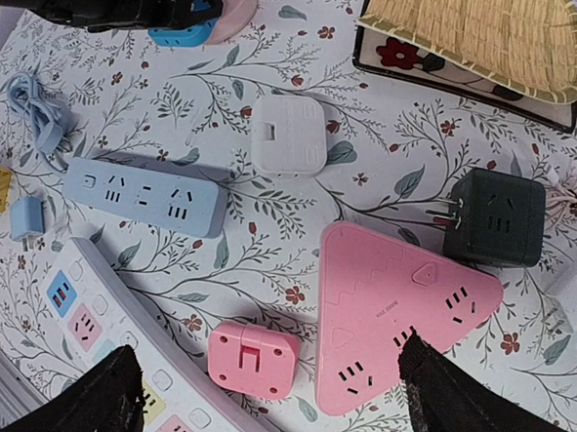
Input: A crop window starts centred on the image; to move it farther from the pink power strip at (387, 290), should it slide right or left?
Output: left
Input: If someone said the camera shows the pink power strip on the gripper's right, would you disagree or agree?
Output: agree
